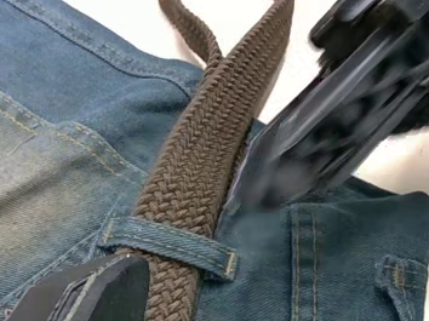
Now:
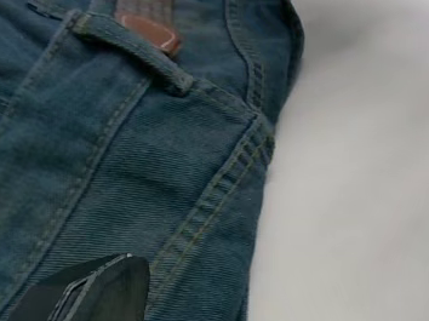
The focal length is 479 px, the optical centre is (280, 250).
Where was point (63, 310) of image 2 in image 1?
on the gripper
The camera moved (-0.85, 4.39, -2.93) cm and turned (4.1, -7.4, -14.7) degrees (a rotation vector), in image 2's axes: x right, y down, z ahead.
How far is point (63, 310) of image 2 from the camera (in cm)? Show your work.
Same point in image 1: it moves with the camera, so can't triangulate
Depth ≈ 6.8 cm
